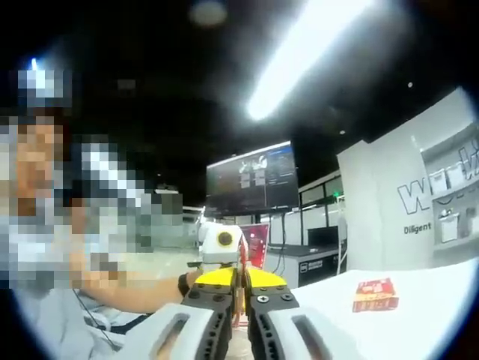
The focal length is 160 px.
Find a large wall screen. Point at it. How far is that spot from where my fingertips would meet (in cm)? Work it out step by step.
Where the fingertips would meet: pixel (253, 258), depth ≈ 12.8 cm
Large wall screen: pixel (251, 178), depth ≈ 84.6 cm
Ahead = object depth - fingertip depth = 84.6 - 12.8 = 71.8 cm
Right of the fingertips ≈ 4.6 cm
Down from the fingertips ≈ -13.5 cm
Straight-line distance = √(ahead² + right² + down²) = √(71.8² + 4.6² + (-13.5)²) = 73.2 cm
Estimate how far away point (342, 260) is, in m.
2.000
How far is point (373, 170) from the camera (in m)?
1.950
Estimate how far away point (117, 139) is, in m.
2.328
